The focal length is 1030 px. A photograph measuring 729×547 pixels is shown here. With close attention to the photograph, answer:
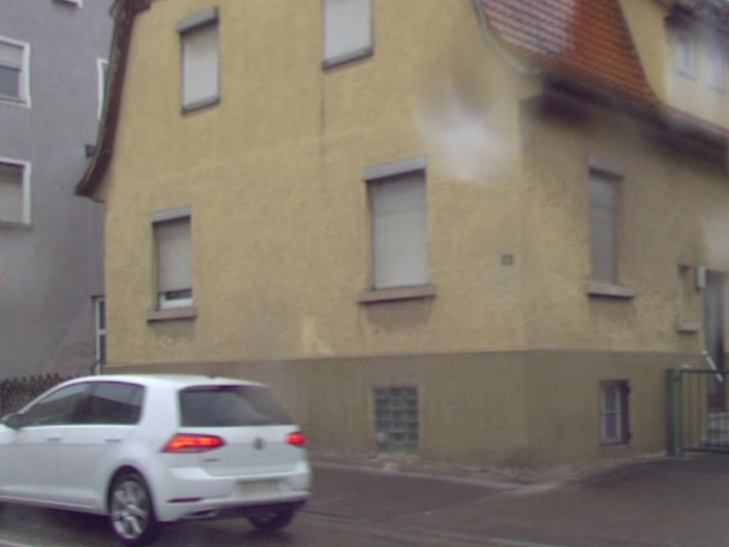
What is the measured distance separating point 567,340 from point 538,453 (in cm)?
152

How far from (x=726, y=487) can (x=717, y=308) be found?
17.2 ft

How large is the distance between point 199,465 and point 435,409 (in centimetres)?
517

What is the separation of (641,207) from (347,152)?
412 cm

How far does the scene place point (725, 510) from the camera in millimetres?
10154

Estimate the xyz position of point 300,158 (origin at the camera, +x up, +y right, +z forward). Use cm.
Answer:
(157, -90, 1478)

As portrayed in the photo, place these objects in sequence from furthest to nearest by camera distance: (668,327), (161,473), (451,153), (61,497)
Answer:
(668,327) → (451,153) → (61,497) → (161,473)

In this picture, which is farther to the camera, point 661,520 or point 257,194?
point 257,194

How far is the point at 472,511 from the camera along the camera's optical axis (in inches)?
422

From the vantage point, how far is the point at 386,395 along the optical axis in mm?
13355

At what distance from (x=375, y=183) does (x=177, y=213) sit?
14.2ft

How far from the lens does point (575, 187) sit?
13108 millimetres

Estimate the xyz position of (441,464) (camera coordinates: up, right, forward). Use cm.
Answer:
(-230, 95, 1264)

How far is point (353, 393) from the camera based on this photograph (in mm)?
13732

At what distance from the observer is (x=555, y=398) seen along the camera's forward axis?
1228 cm

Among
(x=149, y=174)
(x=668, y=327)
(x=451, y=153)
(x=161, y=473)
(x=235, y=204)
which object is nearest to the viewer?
(x=161, y=473)

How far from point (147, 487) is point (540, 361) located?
5.38 m

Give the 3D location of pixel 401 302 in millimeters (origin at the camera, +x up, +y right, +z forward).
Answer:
(-369, 490, 13210)

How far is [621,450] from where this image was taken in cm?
1335

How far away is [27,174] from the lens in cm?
2606

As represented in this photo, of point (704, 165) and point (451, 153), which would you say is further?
point (704, 165)

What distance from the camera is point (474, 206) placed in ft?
41.3

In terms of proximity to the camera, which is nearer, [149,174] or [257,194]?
[257,194]
